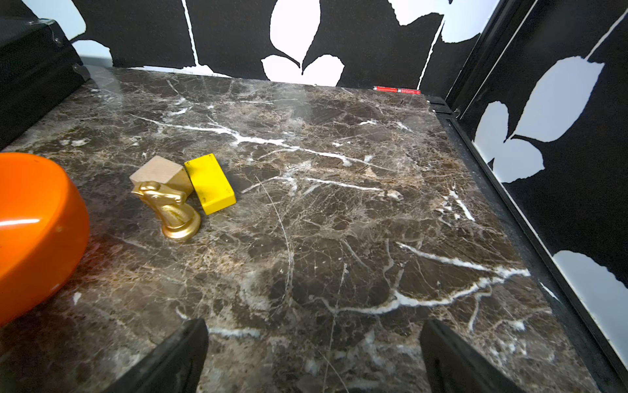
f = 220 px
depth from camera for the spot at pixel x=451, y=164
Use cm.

27.4 cm.

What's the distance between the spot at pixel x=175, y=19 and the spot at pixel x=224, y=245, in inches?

13.9 in.

